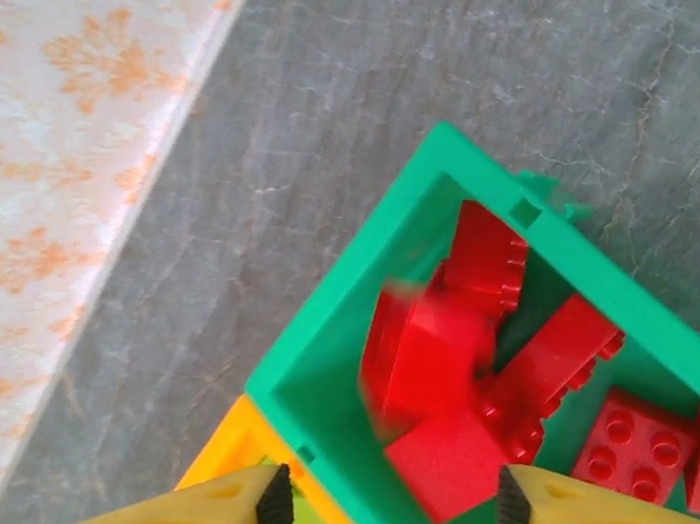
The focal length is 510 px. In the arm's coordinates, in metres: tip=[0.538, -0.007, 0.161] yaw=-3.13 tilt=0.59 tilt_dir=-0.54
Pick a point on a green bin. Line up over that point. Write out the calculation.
Green bin: pixel (329, 380)
Spot straight below the gripper: (538, 357)
Gap right in the image ~ -0.075 m
Gap up in the image ~ -0.015 m
Image right, in the arm's axes = (cos(yaw), sin(yaw)) = (cos(-3.13), sin(-3.13)) = (-1.000, -0.012)
Image up, in the arm's axes = (-sin(yaw), cos(yaw)) = (0.012, -1.000)
Move = gap right * image right + gap up * image up = -0.075 * (-1.000, -0.012) + (-0.015) * (0.012, -1.000) = (0.075, 0.016) m
Goal = tip + move = (0.538, -0.007) + (0.075, 0.016) = (0.613, 0.009) m
Distance to move = sqrt(0.075**2 + 0.016**2) = 0.077 m
Lined up before the move (within 0.02 m)? 0.077 >= 0.02, so no
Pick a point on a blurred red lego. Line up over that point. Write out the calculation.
Blurred red lego: pixel (427, 366)
Spot straight below the gripper: (538, 357)
Gap right in the image ~ -0.026 m
Gap up in the image ~ 0.001 m
Image right, in the arm's axes = (cos(yaw), sin(yaw)) = (cos(-3.13), sin(-3.13)) = (-1.000, -0.012)
Image up, in the arm's axes = (-sin(yaw), cos(yaw)) = (0.012, -1.000)
Move = gap right * image right + gap up * image up = -0.026 * (-1.000, -0.012) + 0.001 * (0.012, -1.000) = (0.026, -0.001) m
Goal = tip + move = (0.538, -0.007) + (0.026, -0.001) = (0.564, -0.008) m
Distance to move = sqrt(0.026**2 + (-0.001)**2) = 0.026 m
Lined up before the move (within 0.02 m)? 0.026 >= 0.02, so no
